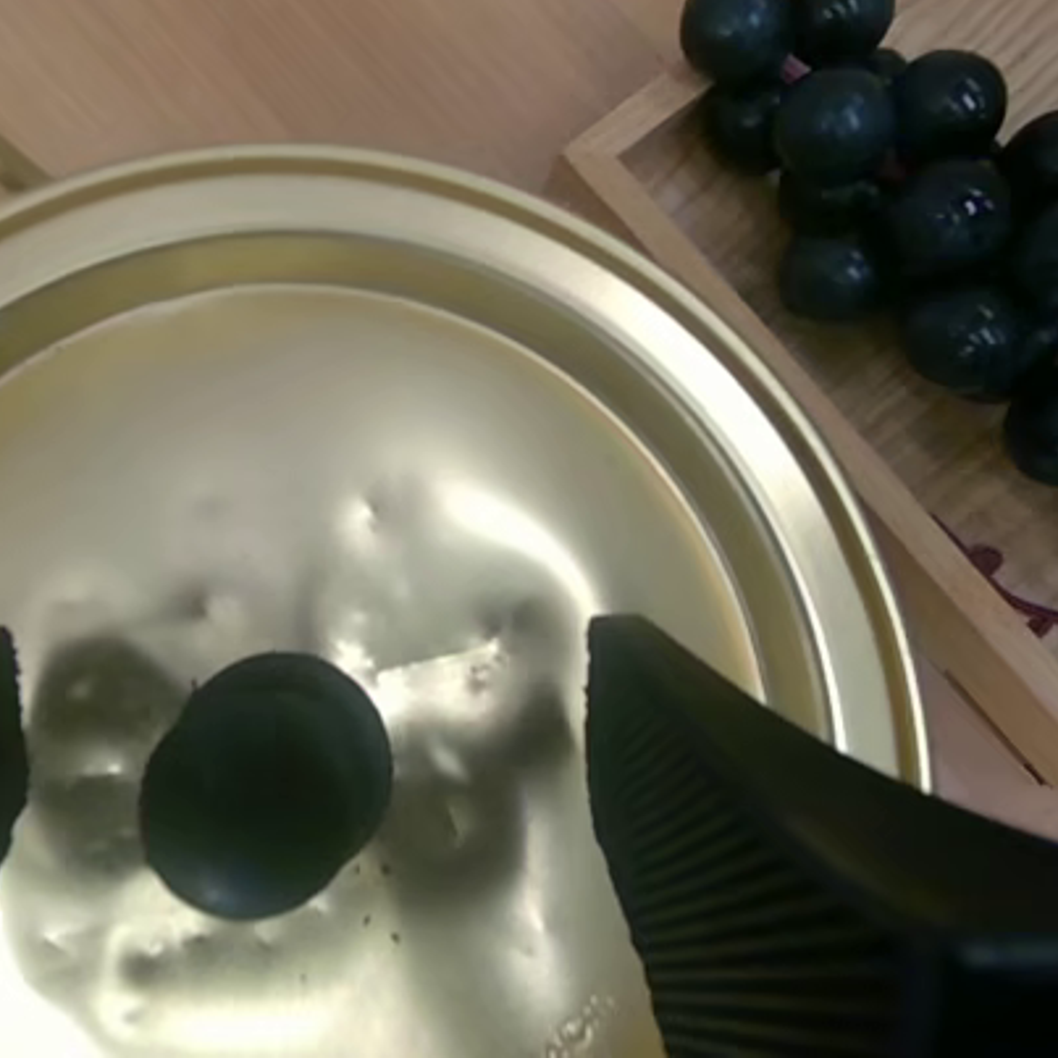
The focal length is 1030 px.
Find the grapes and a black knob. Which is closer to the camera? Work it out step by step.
Grapes: pixel (980, 242), depth ≈ 17.5 cm
Black knob: pixel (263, 781), depth ≈ 10.5 cm
Comparison: 10.5 < 17.5
Closer to the camera: black knob
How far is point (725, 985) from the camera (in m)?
0.08
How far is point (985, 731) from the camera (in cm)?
20.8
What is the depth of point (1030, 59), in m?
0.23
